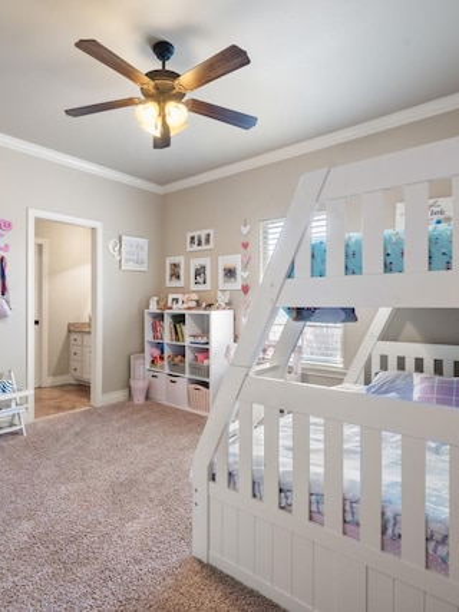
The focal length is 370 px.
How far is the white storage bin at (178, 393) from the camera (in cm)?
392.0
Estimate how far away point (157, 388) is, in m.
4.129
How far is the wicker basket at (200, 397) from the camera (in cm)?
370.7
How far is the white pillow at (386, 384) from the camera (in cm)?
237.1
